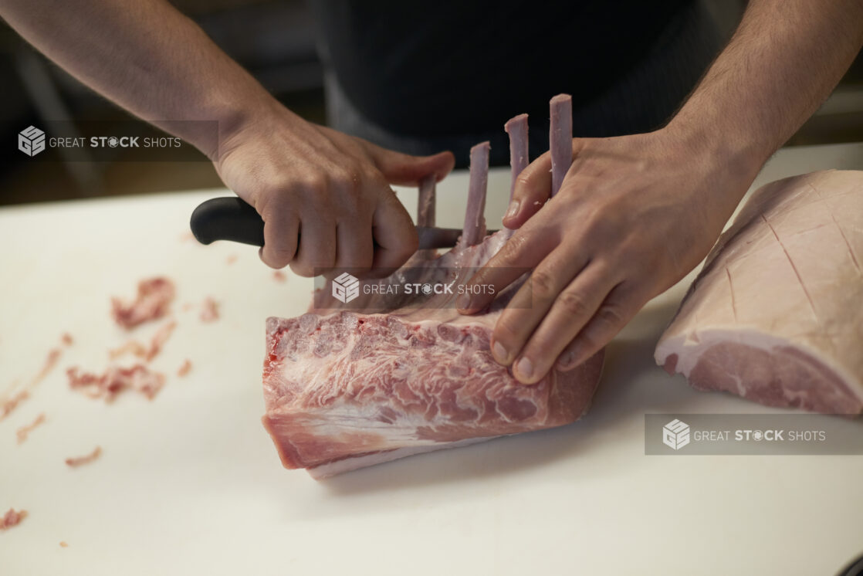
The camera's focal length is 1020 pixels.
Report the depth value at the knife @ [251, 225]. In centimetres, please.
Somewhere near 66.6 centimetres.
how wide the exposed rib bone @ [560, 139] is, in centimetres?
About 1.4 centimetres, judging by the image.
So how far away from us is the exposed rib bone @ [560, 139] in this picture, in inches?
Its depth is about 23.6 inches.
